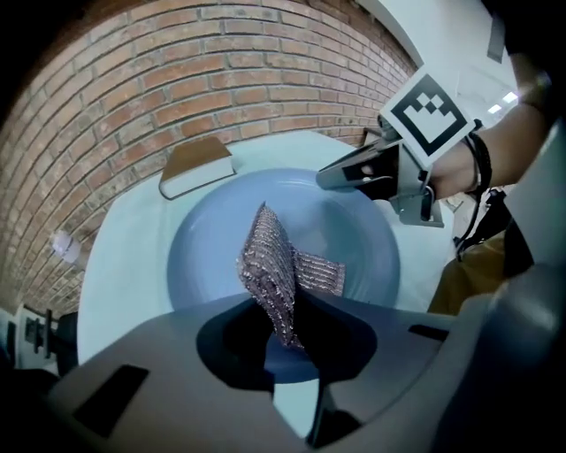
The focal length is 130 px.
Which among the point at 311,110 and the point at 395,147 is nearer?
the point at 395,147

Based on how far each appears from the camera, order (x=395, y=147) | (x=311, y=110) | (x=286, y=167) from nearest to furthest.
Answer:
(x=395, y=147)
(x=286, y=167)
(x=311, y=110)

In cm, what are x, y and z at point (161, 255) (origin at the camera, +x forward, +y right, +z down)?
(15.4, -17.2, 4.8)

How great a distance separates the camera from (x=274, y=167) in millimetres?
287

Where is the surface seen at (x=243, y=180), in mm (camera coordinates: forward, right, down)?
(199, -56, -65)

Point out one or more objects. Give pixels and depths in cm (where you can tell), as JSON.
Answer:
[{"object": "brown book", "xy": [196, 165], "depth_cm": 22.7}, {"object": "silvery mesh scrubber", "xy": [270, 270]}, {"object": "blue plate", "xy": [355, 239], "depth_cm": 14.3}]

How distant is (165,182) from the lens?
0.20 m

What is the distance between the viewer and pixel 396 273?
0.10m

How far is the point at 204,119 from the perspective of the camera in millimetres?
312

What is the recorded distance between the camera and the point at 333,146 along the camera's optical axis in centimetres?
37.5

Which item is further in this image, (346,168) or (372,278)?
(346,168)

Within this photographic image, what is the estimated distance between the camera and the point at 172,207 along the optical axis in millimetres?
216

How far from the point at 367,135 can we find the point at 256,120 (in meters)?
0.76

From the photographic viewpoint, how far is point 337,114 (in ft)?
1.75

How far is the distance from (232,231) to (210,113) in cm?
39.5

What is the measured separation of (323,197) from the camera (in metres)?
0.19

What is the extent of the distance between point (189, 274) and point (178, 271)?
1.2 cm

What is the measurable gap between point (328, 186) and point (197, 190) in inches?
9.62
